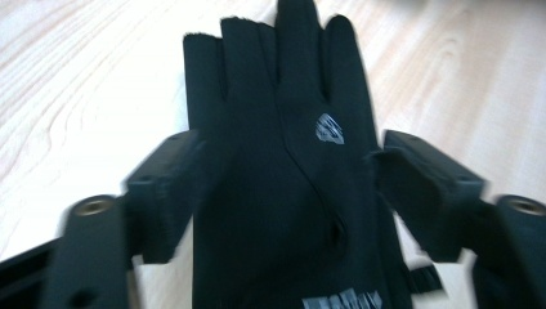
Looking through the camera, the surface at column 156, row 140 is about 15.1 centimeters away.
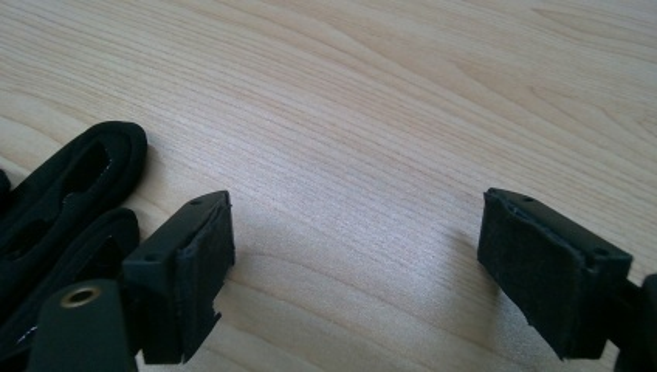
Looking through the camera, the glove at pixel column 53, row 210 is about 9.5 centimeters away.
